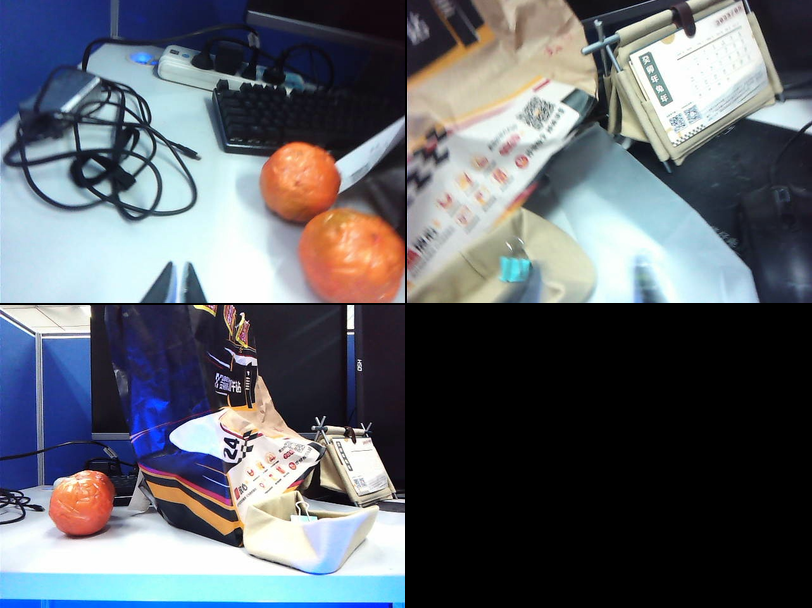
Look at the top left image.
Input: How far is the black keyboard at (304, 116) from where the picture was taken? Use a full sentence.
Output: From the viewpoint of this photo, the black keyboard at (304, 116) is 0.419 meters away.
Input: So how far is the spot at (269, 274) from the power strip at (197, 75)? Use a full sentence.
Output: A string stretched from the spot at (269, 274) to the power strip at (197, 75) would measure 0.352 meters.
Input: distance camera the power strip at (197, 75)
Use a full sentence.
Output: The power strip at (197, 75) appears at a camera distance of 0.496 meters.
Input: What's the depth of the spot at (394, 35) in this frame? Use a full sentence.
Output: The distance between the lens and the spot at (394, 35) is 0.424 meters.
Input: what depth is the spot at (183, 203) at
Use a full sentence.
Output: The distance between the lens and the spot at (183, 203) is 0.288 meters.
